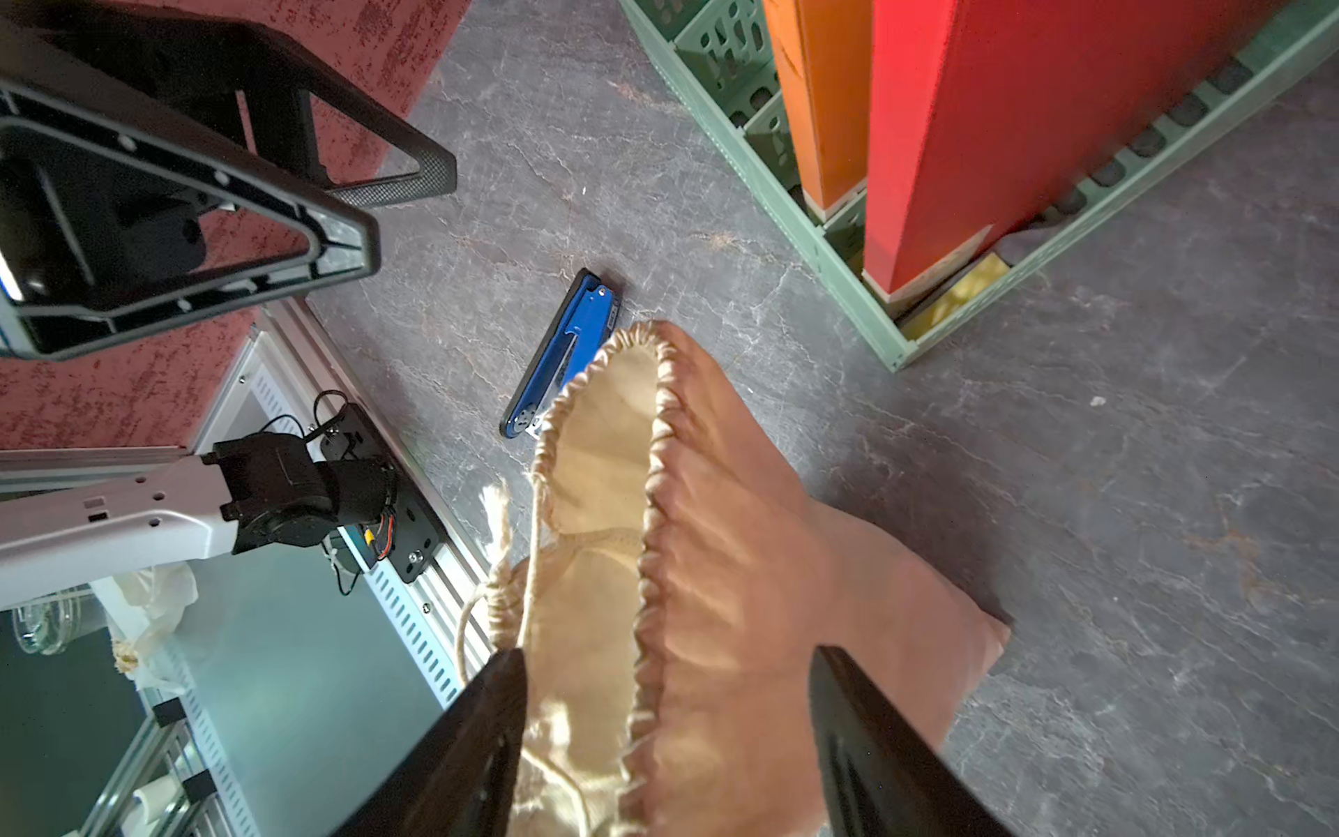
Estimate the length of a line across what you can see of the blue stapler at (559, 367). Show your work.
True span ≈ 14.2 cm
Endpoints: (525, 431), (605, 283)
Span in the image = √((605 − 525)² + (431 − 283)²) = 168 px
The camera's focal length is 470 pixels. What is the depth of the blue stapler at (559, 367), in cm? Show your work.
Depth = focal length × true span ÷ span in the image = 470 × 14.2 ÷ 168 = 39.7 cm
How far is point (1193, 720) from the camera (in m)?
0.270
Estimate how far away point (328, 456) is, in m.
0.536
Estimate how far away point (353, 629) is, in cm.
52.5
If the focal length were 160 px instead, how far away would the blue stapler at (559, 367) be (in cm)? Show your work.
Depth = focal length × true span ÷ span in the image = 160 × 14.2 ÷ 168 = 13.5 cm
